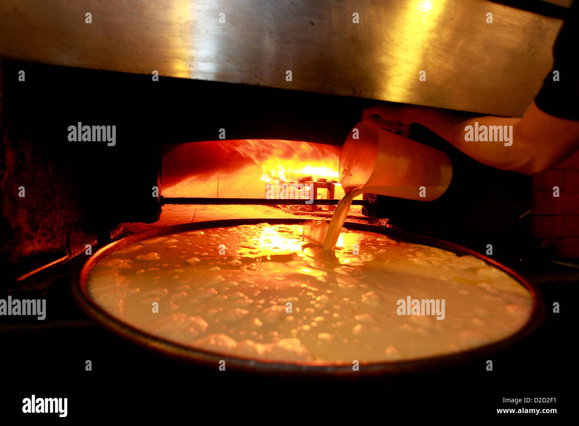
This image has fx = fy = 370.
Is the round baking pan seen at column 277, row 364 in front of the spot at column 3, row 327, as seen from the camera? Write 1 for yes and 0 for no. 1
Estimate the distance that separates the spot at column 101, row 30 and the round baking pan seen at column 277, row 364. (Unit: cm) Around 88.6 cm.
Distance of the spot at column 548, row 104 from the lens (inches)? About 34.8 in from the camera.
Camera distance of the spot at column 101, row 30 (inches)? It's 35.7 in away.
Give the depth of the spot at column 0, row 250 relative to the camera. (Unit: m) 0.927 m.
